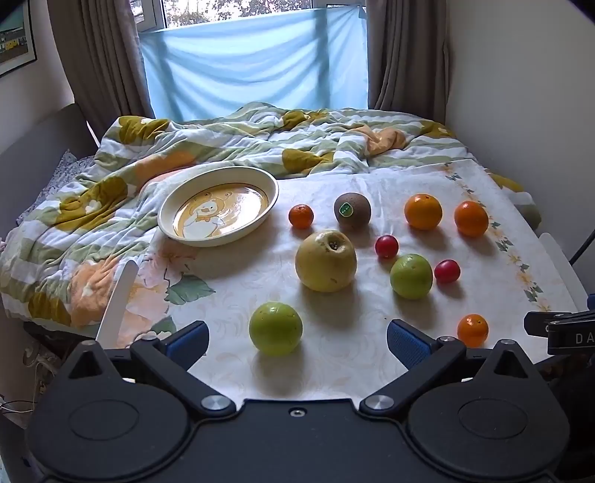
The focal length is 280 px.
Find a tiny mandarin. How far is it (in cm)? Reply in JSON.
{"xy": [422, 208], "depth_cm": 35.3}
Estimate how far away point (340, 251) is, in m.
0.29
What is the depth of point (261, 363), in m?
0.26
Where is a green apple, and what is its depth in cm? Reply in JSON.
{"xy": [275, 327], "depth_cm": 24.4}
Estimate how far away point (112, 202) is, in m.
0.83
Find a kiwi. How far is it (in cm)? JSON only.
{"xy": [352, 207], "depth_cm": 36.3}
